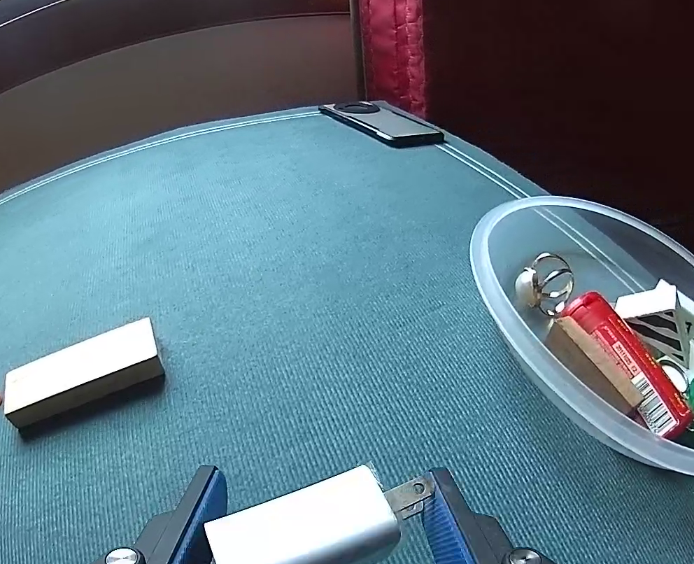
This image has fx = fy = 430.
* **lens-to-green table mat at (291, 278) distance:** 26 cm
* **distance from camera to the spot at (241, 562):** 7 cm
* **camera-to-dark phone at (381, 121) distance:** 49 cm
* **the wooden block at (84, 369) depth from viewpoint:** 18 cm
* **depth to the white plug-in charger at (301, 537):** 8 cm
